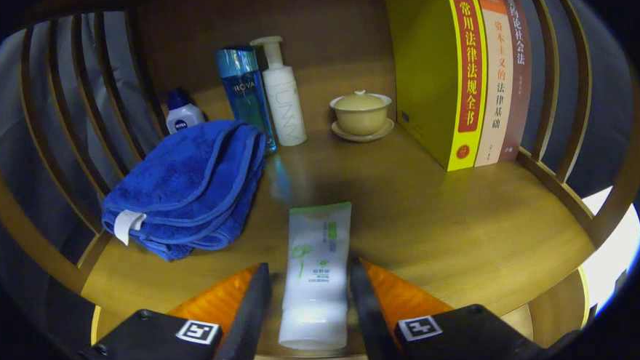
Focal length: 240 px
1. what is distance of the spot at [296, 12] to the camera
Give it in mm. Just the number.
259
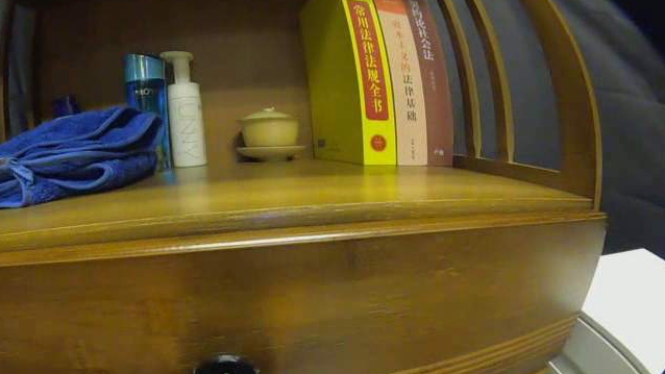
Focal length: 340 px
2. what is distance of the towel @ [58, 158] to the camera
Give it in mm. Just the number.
178
